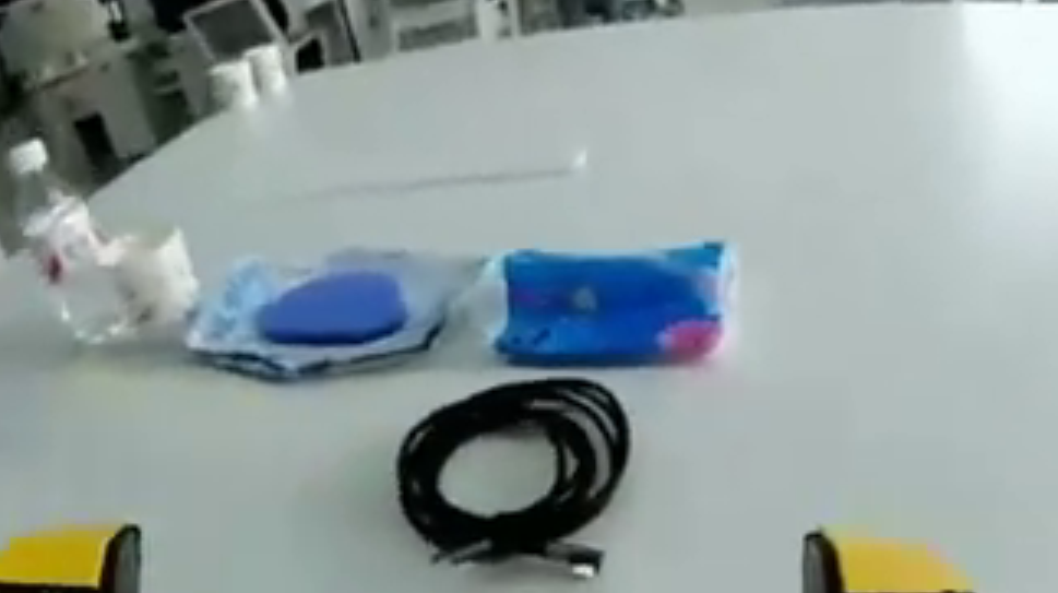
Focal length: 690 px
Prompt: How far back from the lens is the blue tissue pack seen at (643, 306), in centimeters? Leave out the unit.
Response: 39.5

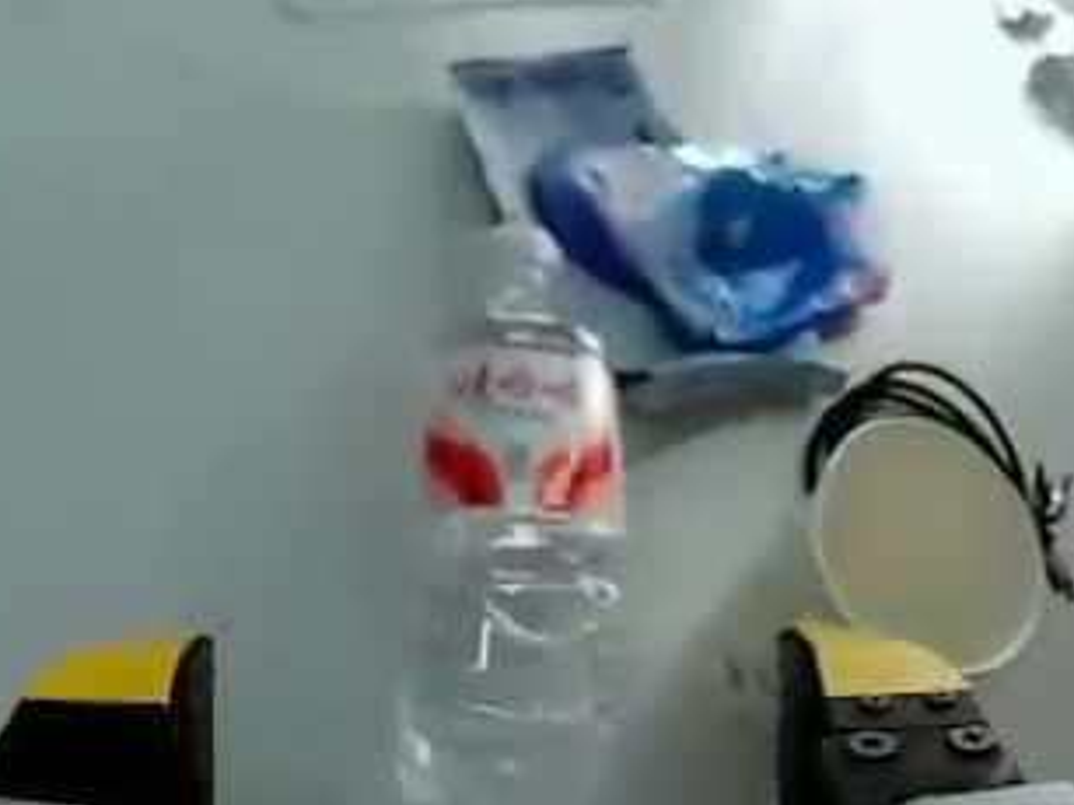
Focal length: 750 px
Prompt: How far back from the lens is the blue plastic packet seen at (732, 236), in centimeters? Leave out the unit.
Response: 28.7

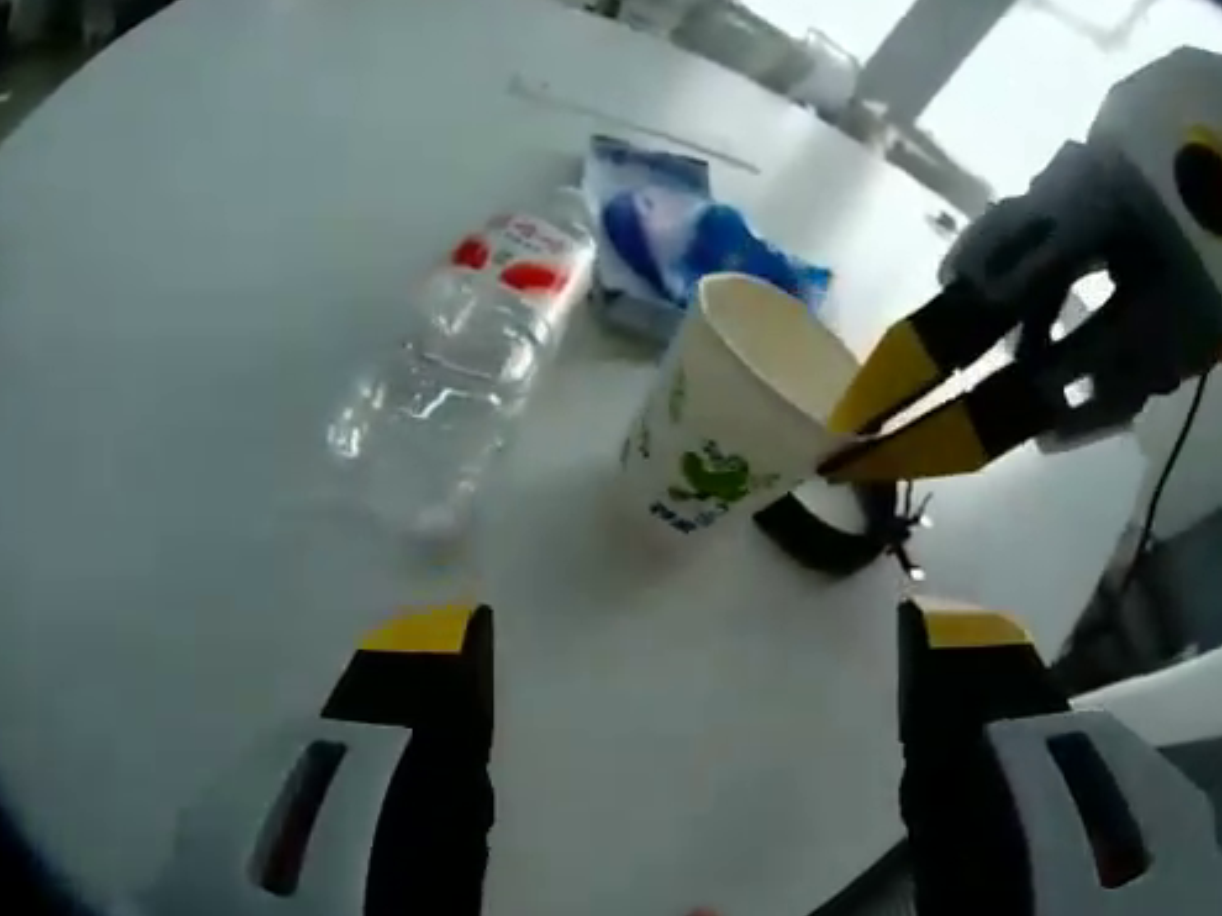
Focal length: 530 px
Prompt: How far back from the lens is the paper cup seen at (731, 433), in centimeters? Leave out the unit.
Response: 14.3

